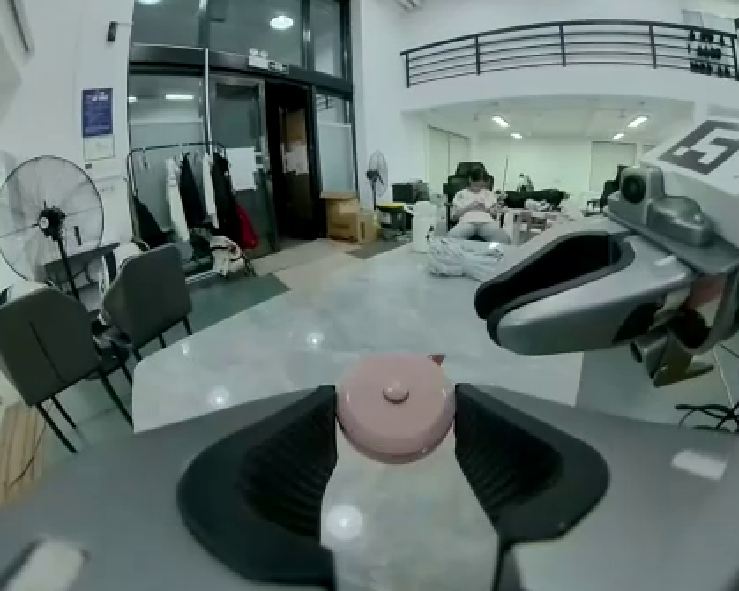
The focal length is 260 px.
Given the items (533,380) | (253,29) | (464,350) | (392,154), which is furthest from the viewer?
(392,154)

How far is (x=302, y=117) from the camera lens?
3427 mm

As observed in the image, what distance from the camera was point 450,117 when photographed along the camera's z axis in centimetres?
495.7

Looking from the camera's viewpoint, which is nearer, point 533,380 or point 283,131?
point 533,380

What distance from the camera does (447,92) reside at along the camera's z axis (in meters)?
3.81

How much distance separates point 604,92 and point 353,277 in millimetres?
4742

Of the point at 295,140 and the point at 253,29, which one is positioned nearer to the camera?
the point at 253,29

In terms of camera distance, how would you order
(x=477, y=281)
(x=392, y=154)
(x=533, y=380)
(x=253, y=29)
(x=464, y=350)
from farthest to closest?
(x=392, y=154) → (x=253, y=29) → (x=477, y=281) → (x=464, y=350) → (x=533, y=380)

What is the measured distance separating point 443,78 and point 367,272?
4992 mm

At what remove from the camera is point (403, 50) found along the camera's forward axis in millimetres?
3901

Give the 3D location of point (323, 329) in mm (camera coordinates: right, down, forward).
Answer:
(-92, 68, 536)

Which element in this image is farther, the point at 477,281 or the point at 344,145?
the point at 344,145

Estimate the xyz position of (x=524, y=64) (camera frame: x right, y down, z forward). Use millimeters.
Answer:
(2450, -3643, 2849)

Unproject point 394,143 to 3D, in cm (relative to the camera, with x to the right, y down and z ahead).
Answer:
(43.8, -285.8, 448.4)

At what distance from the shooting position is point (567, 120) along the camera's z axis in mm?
3929

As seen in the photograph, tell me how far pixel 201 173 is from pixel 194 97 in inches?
43.00

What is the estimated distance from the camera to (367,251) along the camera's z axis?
346.5 cm

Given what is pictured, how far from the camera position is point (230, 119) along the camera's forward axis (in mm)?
2636

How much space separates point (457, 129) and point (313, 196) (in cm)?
406.3

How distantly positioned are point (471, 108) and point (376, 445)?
18.672ft

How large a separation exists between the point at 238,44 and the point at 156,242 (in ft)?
8.65

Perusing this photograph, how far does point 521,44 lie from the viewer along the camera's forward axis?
272.4 centimetres

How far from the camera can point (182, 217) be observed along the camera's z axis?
7.295 feet
